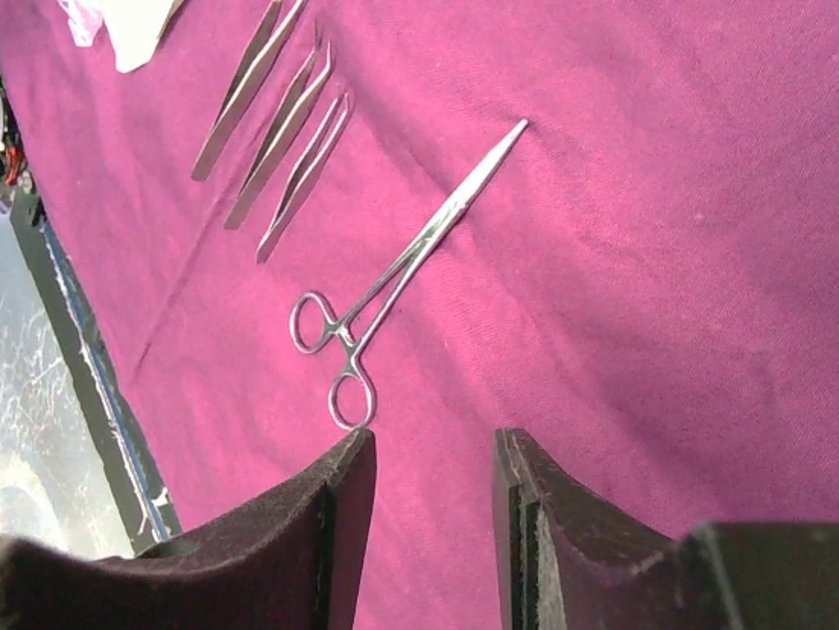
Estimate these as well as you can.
Prompt: right shift needed to reach the tweezers at (306, 171)? Answer in JSON.
Response: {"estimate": false}

Prompt: Robot, how far forward along the gripper's pointing direction is the thin metal instrument at (411, 259) from your fingertips? [inches] Answer in JSON.
Response: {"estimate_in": 4.3}

Prompt: Where's the thin metal instrument at (411, 259) relative to the claw, left or right? Answer in JSON.
Response: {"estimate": "left"}

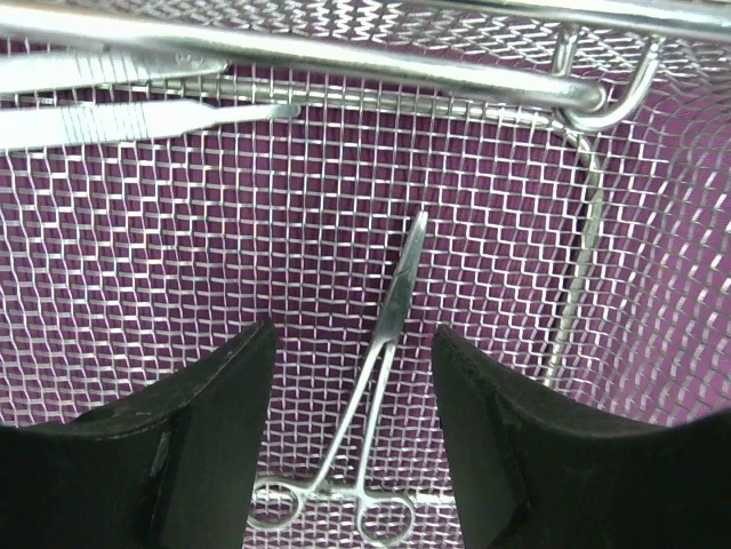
Prompt: right shift needed to reach the thin metal instrument at (54, 126)? Answer in JSON.
Response: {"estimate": false}

Prompt: Robot, how far forward along the gripper's pointing direction is the thin metal instrument at (54, 126) from your fingertips? [inches] Answer in JSON.
Response: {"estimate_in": 1.1}

Prompt: Where's the metal handle at (64, 25) relative to the claw, left or right? Answer in JSON.
Response: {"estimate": "left"}

